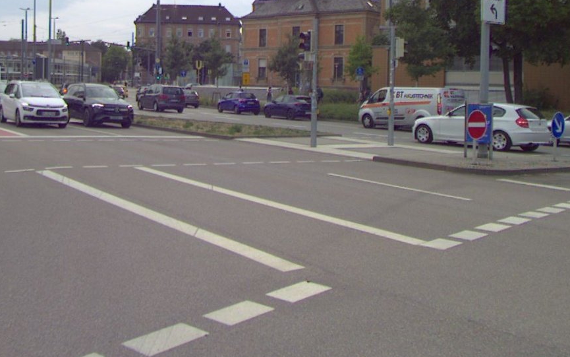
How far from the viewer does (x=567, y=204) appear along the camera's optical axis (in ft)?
33.4

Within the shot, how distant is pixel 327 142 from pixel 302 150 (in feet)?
8.55

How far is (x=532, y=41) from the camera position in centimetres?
3437

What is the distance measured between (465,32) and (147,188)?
3119 centimetres

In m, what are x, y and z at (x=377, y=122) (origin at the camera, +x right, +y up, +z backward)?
(4.20, 2.58, -32.00)

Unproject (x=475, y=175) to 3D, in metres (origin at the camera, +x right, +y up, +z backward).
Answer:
(3.56, 0.12, -13.52)

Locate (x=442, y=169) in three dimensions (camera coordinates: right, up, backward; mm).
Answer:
(3102, 228, -14127)

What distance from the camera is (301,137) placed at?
21.0 metres

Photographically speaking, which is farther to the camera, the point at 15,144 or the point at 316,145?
the point at 316,145

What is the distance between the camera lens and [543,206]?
9729 millimetres

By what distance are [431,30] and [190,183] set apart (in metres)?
26.0

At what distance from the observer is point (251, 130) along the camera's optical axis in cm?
2246

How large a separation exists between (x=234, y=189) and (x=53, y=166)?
3569 mm

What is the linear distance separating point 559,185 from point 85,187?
8.20 meters

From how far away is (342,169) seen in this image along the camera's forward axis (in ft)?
42.9

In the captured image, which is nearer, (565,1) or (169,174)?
(169,174)

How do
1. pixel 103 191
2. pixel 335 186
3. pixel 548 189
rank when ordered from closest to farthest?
1. pixel 103 191
2. pixel 335 186
3. pixel 548 189

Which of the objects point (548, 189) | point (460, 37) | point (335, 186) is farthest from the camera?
point (460, 37)

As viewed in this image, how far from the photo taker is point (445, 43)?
3308 centimetres

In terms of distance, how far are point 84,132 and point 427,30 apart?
63.5 ft

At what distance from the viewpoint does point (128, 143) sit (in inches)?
655

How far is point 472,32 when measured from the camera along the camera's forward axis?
134ft
